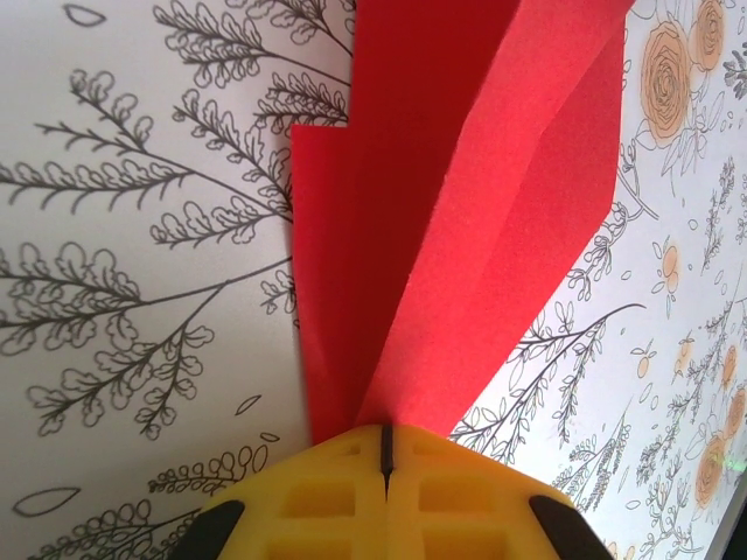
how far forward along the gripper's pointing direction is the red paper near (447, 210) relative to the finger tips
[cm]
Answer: 0.8 centimeters
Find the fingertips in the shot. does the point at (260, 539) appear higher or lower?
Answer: Lower
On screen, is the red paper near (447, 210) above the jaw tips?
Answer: Yes
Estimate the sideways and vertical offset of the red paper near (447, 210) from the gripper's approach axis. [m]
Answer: Right: 0.011 meters / up: 0.048 meters
